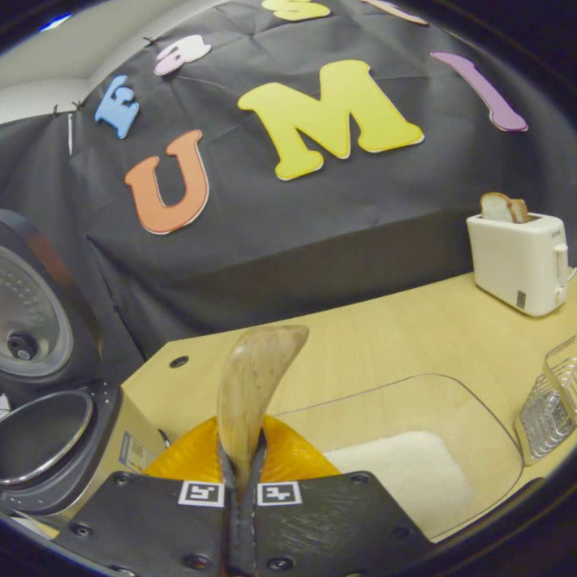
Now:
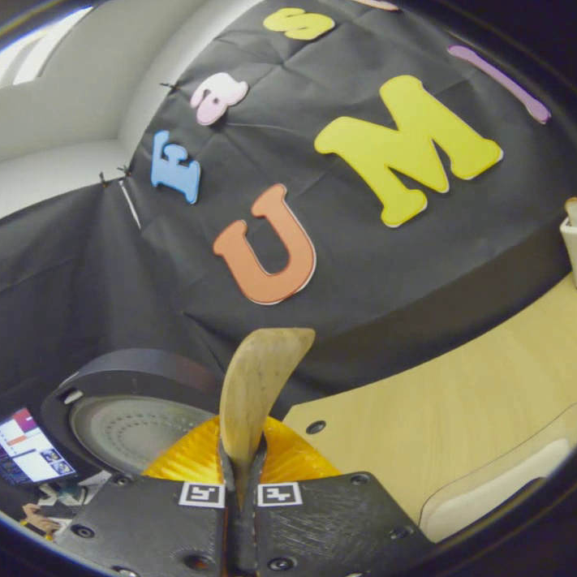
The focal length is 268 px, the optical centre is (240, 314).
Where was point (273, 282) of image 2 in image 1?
[166, 213]
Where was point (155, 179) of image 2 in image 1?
[98, 115]
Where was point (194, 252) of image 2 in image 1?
[108, 180]
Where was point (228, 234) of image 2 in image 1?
[141, 167]
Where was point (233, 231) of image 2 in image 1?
[146, 165]
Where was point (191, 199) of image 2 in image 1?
[121, 134]
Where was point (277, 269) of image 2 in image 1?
[172, 203]
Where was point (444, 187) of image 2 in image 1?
[344, 154]
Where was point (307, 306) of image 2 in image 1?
[191, 240]
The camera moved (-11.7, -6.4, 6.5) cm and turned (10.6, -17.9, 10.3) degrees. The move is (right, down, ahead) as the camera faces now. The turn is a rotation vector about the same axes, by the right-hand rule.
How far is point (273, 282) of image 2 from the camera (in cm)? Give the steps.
Match in image 1: (166, 213)
Lens distortion: too large to triangulate
Estimated depth ≈ 76.4 cm
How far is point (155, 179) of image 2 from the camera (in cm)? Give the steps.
Match in image 1: (98, 115)
Lens distortion: too large to triangulate
Estimated depth ≈ 90.3 cm
